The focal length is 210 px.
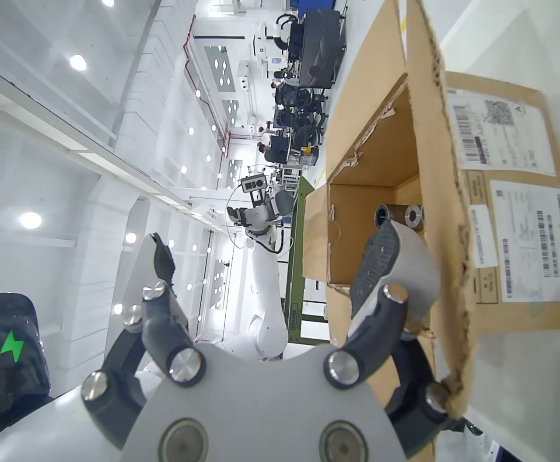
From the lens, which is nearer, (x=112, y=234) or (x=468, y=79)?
(x=468, y=79)

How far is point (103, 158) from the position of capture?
11.576 ft

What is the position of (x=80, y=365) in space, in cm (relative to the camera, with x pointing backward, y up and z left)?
(-376.6, -282.9, 374.7)

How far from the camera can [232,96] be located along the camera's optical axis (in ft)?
21.709

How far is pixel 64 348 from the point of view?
138.92 inches

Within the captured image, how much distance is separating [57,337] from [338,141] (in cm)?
546.0

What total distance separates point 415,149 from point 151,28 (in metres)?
6.285

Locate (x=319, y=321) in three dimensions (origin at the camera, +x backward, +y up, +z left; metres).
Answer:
(-1.174, -0.567, -0.275)

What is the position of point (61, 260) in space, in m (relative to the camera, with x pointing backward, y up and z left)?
(-3.379, -0.653, 3.582)

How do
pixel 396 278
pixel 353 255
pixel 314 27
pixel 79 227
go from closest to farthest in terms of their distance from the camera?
pixel 396 278 < pixel 353 255 < pixel 314 27 < pixel 79 227

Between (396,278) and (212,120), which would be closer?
(396,278)

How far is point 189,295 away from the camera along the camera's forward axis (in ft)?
22.830

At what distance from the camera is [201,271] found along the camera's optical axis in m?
7.515

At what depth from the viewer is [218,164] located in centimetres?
737.2

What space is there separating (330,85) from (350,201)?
3894mm

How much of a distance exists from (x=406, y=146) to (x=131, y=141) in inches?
197.30

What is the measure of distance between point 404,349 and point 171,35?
6.568m

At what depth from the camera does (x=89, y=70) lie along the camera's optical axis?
3.300 m

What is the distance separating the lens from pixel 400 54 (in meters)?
0.189

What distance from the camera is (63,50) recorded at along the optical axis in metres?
2.786

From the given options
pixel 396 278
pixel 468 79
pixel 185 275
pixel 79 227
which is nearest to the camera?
pixel 396 278

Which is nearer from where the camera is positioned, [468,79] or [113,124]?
[468,79]

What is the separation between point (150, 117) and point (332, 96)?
3767mm
